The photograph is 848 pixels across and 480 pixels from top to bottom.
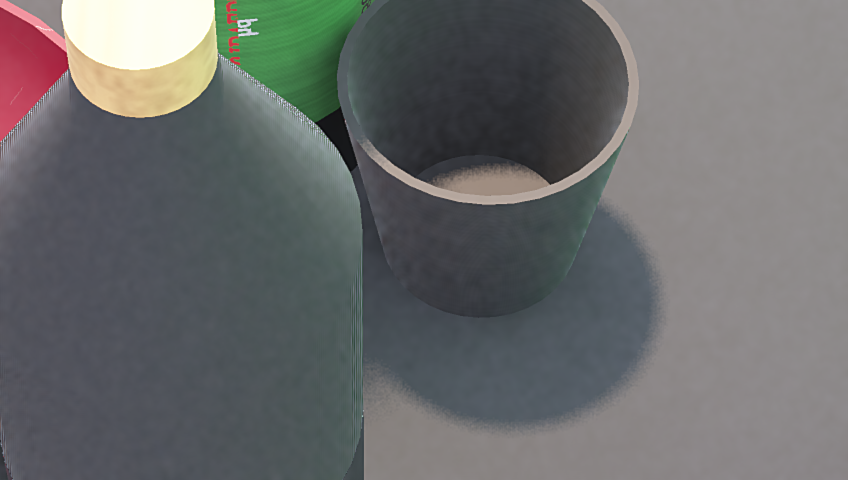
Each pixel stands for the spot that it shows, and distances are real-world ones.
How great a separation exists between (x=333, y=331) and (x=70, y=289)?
0.06 m

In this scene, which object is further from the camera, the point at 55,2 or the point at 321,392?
the point at 55,2

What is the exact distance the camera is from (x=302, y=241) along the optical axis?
622 mm

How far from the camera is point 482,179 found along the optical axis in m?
0.93

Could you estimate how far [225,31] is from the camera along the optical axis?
84.9 cm

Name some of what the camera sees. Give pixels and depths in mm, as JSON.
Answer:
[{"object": "cup", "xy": [485, 136], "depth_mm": 929}]

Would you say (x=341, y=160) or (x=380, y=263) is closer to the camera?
(x=341, y=160)

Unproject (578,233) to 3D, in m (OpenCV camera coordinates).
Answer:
(0.046, -0.002, 0.882)

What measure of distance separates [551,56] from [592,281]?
0.239 feet

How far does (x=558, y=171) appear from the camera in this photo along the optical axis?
0.92 metres

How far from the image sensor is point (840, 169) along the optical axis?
0.94 metres

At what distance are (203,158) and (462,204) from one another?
24.3 centimetres

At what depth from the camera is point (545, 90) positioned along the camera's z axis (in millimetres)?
906

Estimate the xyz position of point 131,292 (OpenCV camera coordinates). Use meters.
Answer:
(-0.061, 0.011, 0.607)

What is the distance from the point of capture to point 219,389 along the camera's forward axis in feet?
2.04

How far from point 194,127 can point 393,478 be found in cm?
30.1

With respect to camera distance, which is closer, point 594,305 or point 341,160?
point 341,160

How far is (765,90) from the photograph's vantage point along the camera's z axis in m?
0.96
